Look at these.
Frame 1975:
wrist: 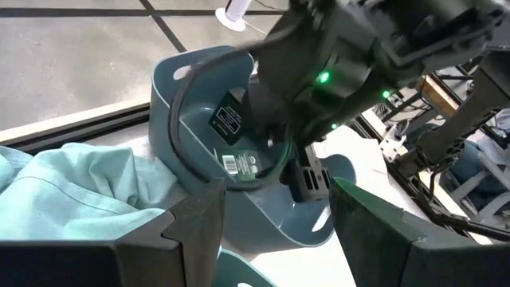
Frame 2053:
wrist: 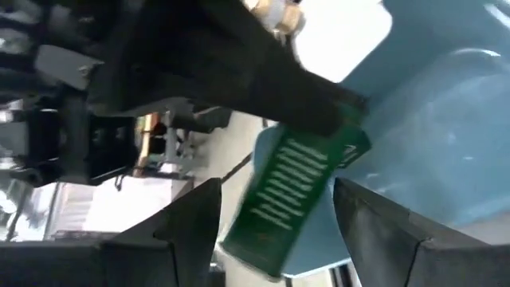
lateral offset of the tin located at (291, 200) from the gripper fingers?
For the tin located at (291, 200): 0.3 cm to the right.
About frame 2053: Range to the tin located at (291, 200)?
I'd say 10.1 cm.
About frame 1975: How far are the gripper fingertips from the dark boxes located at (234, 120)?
approx 30.6 cm
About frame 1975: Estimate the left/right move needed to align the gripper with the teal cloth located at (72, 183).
I'd say 19.2 cm to the left.
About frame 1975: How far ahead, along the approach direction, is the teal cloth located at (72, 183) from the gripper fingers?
Around 12.6 cm forward.
